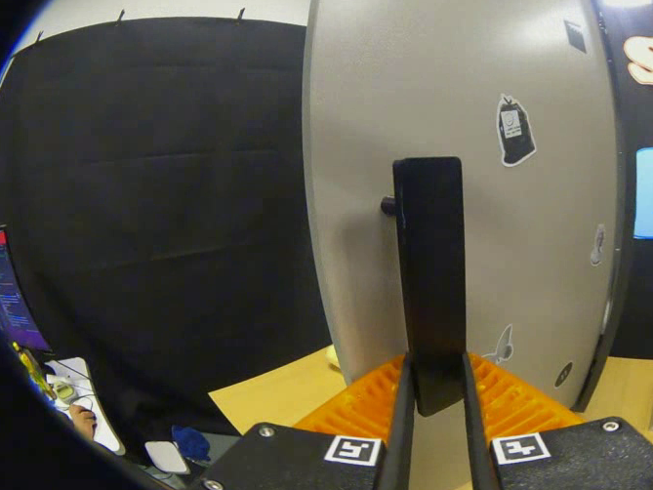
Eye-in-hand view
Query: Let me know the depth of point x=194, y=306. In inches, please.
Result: 44.3 in
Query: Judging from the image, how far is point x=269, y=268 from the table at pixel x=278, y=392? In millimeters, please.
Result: 564 mm
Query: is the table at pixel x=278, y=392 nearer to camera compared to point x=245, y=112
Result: Yes
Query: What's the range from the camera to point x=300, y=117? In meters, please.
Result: 1.180 m
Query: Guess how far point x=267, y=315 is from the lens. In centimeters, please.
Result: 123.2 cm
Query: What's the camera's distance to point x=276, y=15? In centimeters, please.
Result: 111.4 cm
